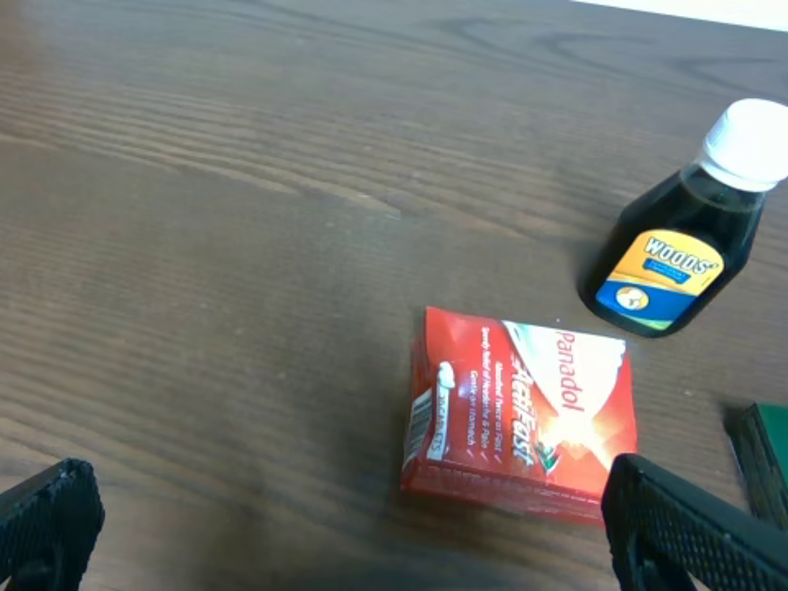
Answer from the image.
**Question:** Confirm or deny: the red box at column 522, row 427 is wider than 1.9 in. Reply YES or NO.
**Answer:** YES

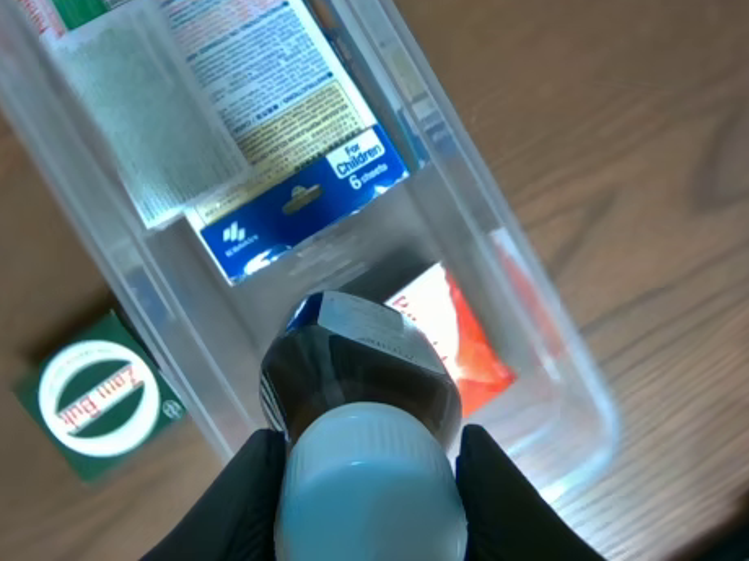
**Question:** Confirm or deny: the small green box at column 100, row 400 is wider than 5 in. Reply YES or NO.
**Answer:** NO

